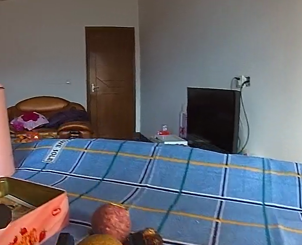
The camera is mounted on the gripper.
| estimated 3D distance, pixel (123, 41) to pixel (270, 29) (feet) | 11.3 |
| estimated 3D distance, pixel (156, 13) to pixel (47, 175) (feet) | 11.7 |
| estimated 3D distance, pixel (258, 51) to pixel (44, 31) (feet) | 12.0 |
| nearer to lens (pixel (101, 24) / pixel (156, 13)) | pixel (156, 13) |
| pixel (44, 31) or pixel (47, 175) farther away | pixel (44, 31) |
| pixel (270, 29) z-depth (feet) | 4.9 |
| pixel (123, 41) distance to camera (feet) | 15.0 |
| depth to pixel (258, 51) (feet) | 5.4 |
